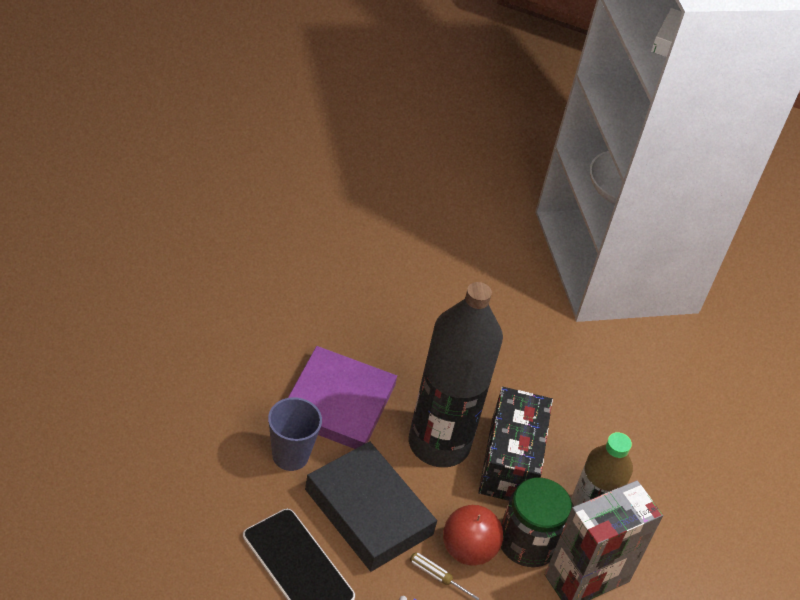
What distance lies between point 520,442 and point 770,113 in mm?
549

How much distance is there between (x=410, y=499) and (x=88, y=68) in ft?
3.299

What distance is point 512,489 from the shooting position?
1.805 m

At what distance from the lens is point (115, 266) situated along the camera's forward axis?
79.19 inches

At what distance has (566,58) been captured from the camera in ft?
8.205

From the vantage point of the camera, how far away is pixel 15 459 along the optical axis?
5.791ft

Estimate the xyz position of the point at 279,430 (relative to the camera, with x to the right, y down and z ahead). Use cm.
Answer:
(-16.1, 17.5, 181.4)

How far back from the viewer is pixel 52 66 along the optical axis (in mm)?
2293

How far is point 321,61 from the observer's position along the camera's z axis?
7.870 feet

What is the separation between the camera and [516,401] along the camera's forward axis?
6.056ft

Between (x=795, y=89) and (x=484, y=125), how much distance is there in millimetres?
676

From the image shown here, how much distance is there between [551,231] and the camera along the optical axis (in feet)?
7.146

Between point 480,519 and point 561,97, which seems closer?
point 480,519

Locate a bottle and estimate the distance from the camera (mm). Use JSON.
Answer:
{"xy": [456, 379], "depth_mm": 1707}

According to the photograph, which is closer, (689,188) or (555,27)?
(689,188)

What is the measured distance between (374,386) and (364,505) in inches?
8.18

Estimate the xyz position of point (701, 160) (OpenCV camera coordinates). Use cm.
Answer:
(41.0, -19.0, 184.5)

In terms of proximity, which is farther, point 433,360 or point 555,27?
point 555,27
